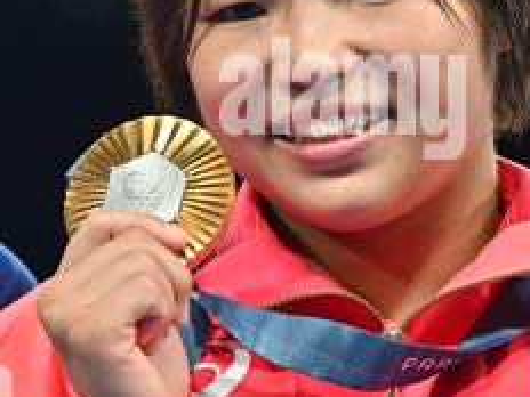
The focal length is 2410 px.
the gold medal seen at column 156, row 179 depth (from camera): 1.23 m.
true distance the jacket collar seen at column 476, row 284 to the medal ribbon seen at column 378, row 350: 0.07 m.
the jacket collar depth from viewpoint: 1.27 m.
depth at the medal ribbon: 1.25 m.
